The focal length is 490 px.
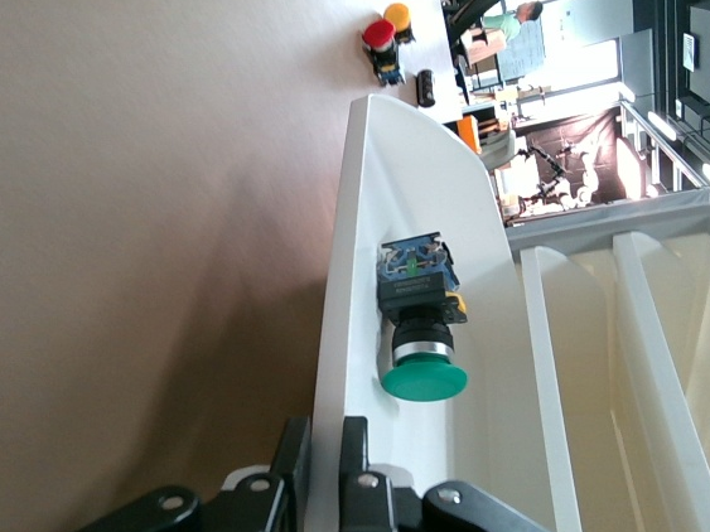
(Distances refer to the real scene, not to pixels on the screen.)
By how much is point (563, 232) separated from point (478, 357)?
11.5 centimetres

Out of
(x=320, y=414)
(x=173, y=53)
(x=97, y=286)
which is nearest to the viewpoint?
(x=320, y=414)

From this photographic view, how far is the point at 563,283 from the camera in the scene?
386mm

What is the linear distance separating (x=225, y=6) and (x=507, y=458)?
33.8 centimetres

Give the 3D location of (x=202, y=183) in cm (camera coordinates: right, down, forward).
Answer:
(-7.9, -4.3, 25.3)

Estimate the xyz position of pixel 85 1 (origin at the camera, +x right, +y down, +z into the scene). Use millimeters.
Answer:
(-110, -108, 197)

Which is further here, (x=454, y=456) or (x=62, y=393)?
(x=454, y=456)

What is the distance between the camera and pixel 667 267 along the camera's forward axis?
1.186ft

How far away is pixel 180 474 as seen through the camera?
21.2cm

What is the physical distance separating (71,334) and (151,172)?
83 millimetres

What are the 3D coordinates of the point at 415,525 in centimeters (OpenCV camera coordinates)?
(1.3, 5.8, 10.8)

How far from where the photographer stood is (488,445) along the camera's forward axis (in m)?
0.331

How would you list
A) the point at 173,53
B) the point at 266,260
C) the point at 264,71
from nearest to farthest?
the point at 173,53
the point at 266,260
the point at 264,71

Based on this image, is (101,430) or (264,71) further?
(264,71)

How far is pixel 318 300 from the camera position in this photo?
0.362m

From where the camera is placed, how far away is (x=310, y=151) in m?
0.386

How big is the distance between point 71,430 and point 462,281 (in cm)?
28.5

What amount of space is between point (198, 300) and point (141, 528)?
5.74 inches

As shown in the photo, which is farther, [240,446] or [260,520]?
[240,446]

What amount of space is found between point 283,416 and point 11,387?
16.6 cm

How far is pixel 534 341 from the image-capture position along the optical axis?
1.068 feet

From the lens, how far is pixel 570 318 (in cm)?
41.5

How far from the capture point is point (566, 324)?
0.420m
